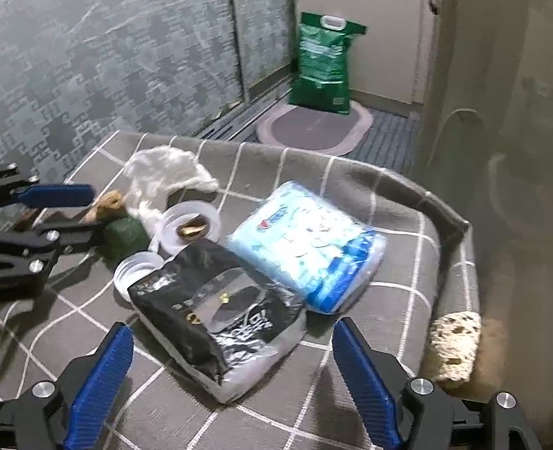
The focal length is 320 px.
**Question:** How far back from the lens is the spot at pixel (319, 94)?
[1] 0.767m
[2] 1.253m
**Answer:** [2] 1.253m

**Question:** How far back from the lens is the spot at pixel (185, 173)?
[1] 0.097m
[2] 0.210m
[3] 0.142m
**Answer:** [2] 0.210m

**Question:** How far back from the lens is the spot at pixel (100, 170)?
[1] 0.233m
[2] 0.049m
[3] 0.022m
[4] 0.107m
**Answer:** [1] 0.233m

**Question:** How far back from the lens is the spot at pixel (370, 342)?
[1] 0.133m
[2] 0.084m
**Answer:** [1] 0.133m

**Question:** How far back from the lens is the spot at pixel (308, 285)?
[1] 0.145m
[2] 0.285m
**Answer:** [1] 0.145m

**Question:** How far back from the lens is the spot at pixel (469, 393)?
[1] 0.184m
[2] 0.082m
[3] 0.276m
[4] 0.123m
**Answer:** [4] 0.123m

